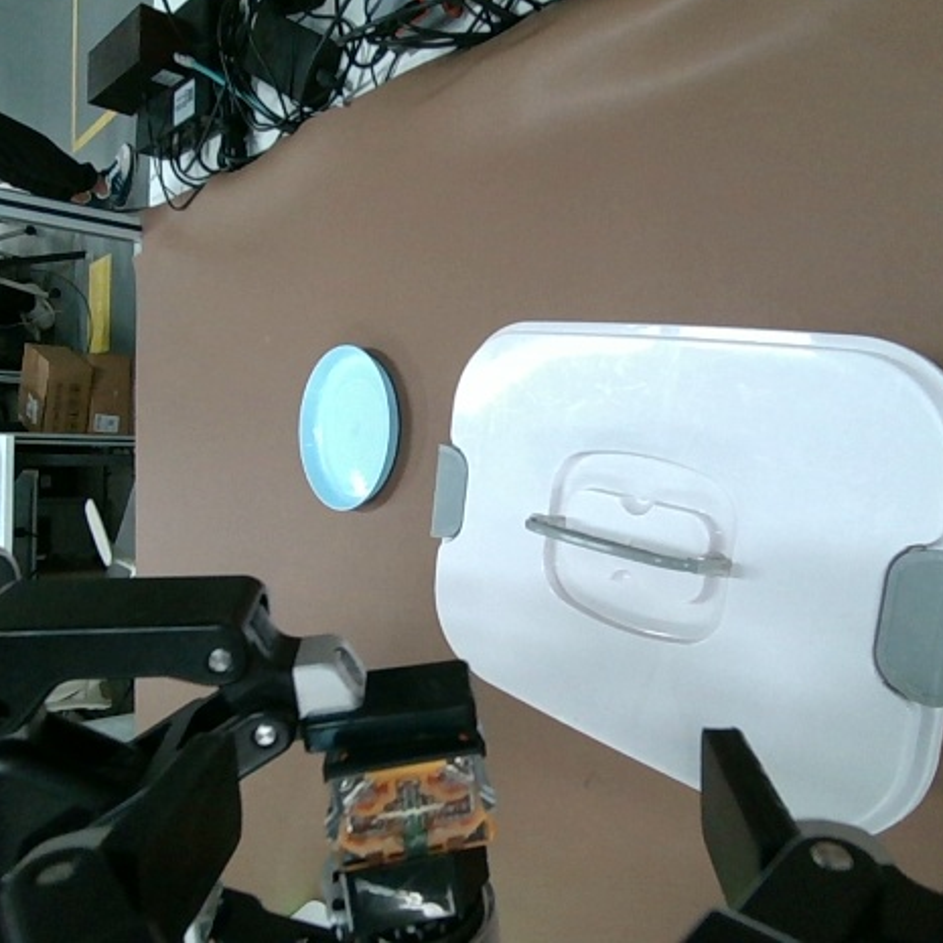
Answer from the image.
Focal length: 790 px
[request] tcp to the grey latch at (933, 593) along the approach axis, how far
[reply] 6.3 inches
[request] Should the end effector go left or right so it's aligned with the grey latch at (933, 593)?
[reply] right
